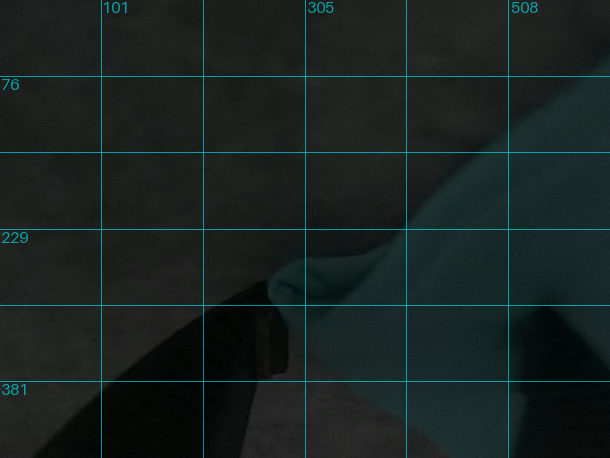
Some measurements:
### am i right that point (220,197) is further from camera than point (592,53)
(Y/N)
Y

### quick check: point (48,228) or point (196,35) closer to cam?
point (196,35)

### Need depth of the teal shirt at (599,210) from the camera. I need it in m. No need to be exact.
0.11 m

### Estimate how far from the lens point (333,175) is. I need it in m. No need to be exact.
0.11 m

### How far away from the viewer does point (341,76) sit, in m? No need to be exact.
0.10 m

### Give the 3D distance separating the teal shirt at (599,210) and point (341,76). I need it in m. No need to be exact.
0.05 m

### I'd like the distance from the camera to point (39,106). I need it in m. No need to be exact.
0.11 m

